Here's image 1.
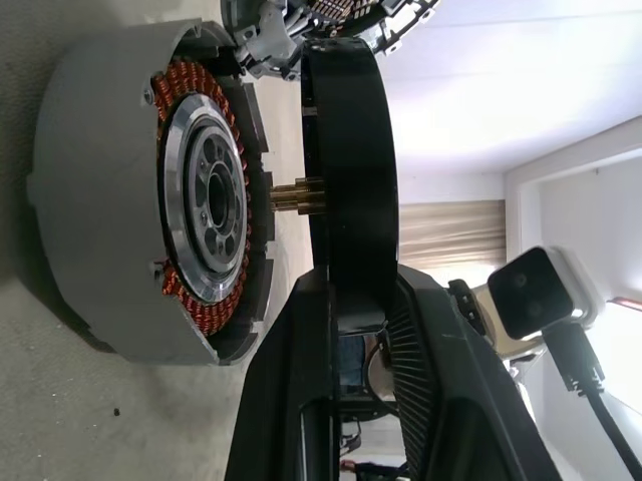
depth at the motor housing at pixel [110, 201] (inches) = 3.1
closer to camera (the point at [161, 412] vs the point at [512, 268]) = point at [161, 412]
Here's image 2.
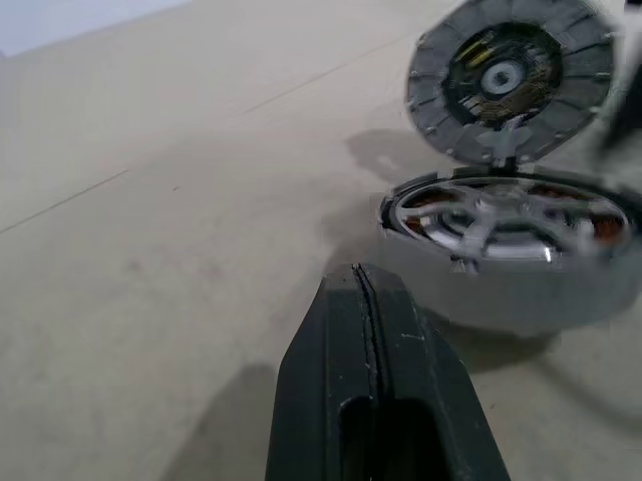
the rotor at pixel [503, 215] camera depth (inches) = 4.9
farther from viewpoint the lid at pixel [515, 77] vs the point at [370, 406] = lid at pixel [515, 77]
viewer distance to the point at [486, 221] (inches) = 4.7
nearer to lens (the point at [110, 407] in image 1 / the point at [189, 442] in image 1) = point at [110, 407] in image 1
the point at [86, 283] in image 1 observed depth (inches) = 3.3
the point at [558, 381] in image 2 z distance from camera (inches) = 4.9
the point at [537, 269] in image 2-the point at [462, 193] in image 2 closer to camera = point at [537, 269] in image 2
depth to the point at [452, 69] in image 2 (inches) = 6.3
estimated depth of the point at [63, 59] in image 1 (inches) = 3.4
